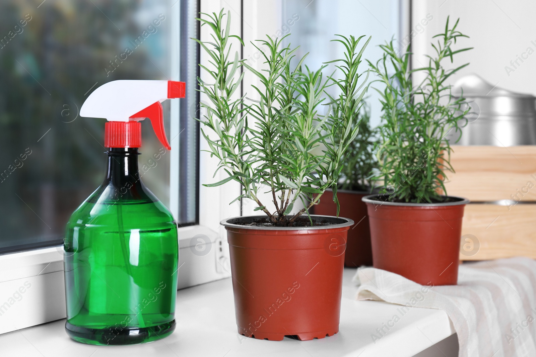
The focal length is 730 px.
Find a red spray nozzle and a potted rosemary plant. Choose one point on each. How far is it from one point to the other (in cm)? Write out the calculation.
Red spray nozzle: at (130, 102), depth ~ 71.1 cm
Potted rosemary plant: at (290, 174), depth ~ 75.3 cm
Difference across the image ~ 17.1 cm
Depth difference = 75.3 - 71.1 = 4.2 cm
Total distance = sqrt(difference across the image**2 + depth difference**2) = sqrt(17.1**2 + 4.2**2) = 17.6 cm
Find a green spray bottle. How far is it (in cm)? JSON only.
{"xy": [124, 230], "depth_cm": 70.4}
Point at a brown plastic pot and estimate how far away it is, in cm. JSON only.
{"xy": [287, 277], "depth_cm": 70.5}
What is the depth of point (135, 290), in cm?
71.0
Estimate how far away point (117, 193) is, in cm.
71.5
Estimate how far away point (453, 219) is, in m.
0.910
